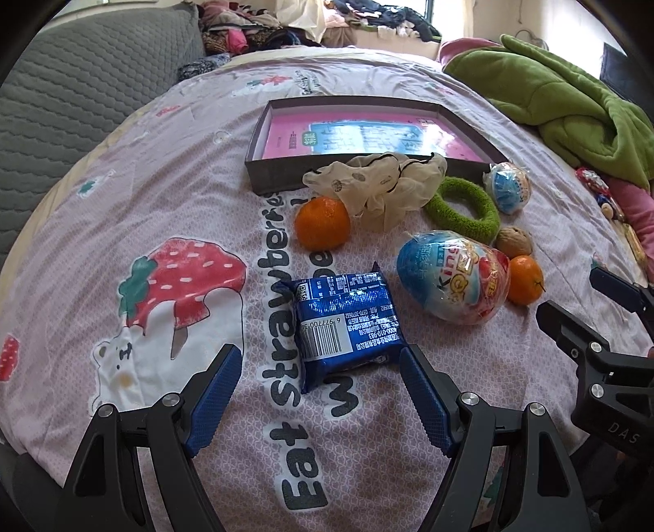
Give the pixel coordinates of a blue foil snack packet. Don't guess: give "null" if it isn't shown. (348, 323)
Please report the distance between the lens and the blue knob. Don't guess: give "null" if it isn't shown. null
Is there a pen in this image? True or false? false
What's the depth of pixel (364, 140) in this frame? Around 28.3 cm.
